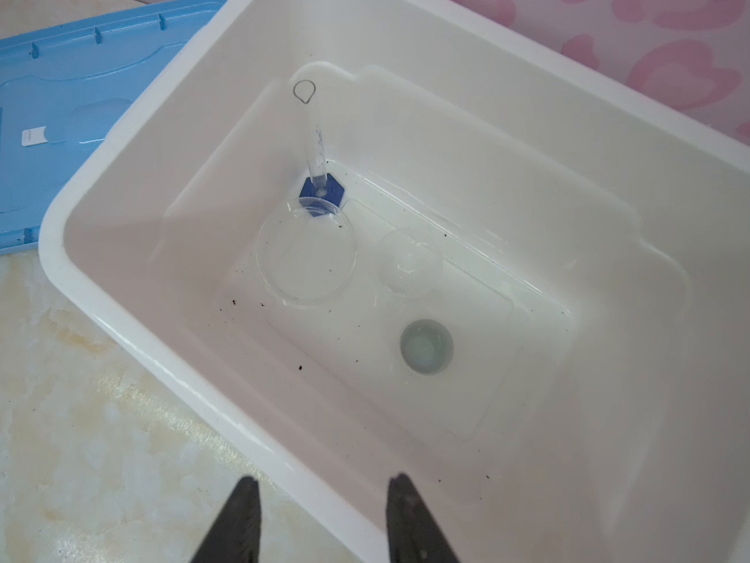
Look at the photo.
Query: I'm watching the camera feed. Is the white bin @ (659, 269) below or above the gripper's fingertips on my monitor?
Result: above
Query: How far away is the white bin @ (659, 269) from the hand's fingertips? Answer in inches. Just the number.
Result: 10.4
